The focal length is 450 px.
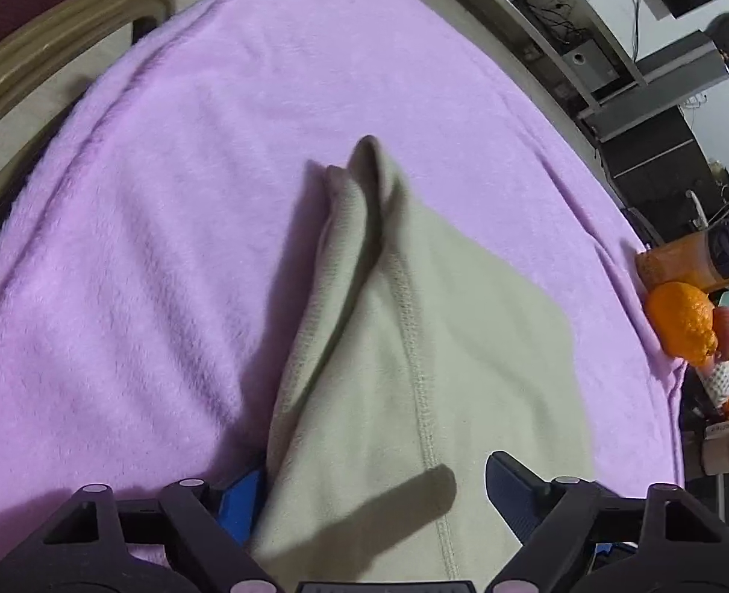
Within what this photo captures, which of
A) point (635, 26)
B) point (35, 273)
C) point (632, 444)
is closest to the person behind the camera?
point (35, 273)

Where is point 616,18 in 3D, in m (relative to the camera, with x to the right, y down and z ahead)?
(1.253, -1.505, 1.741)

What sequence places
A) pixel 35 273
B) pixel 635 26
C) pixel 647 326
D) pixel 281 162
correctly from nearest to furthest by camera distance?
pixel 35 273, pixel 281 162, pixel 647 326, pixel 635 26

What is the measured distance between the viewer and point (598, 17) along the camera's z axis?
163.5 cm

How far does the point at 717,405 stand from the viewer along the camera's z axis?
55.2cm

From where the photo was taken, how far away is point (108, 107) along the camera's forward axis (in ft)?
0.52

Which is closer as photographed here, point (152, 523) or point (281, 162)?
point (152, 523)

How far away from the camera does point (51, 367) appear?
116 mm

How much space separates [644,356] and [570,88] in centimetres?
214.1

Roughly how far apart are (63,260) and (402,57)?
299 millimetres

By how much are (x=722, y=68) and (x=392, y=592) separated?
2.70 m

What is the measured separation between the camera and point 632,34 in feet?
5.82

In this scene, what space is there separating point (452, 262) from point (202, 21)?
0.644 ft

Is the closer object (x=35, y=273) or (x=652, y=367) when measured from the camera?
(x=35, y=273)

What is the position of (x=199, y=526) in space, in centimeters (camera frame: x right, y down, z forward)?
(-3.2, 4.3, 7.4)

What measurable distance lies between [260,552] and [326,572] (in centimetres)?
2.4

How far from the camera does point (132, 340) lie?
5.39 inches

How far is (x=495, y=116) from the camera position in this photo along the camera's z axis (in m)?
0.40

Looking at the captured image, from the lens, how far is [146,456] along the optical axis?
0.410 ft

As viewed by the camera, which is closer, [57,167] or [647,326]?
[57,167]

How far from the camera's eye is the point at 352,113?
0.26 m

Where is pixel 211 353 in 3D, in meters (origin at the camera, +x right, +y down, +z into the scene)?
(-0.055, 0.019, 0.153)

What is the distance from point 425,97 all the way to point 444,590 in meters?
0.33
